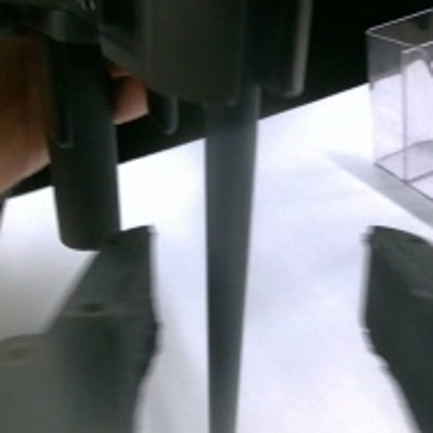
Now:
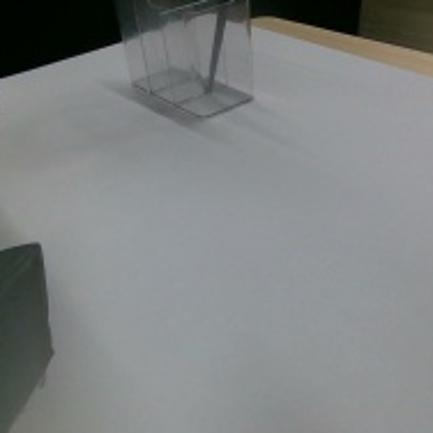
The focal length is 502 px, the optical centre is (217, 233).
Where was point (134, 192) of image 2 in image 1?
hidden
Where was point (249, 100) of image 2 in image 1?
out of view
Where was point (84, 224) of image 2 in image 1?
[338, 427]
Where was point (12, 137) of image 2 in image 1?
hidden
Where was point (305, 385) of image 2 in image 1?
out of view
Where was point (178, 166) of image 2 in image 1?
out of view
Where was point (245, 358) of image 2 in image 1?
out of view
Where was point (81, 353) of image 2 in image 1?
out of view
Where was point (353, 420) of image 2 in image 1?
out of view
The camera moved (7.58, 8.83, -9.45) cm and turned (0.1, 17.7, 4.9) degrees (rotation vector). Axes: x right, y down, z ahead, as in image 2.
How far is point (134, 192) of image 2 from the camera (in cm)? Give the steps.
In image 1: hidden, so can't triangulate
Estimated depth ≈ 34.0 cm
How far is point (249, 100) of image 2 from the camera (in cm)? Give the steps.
In image 1: out of view, so can't triangulate
Estimated depth ≈ 43.4 cm
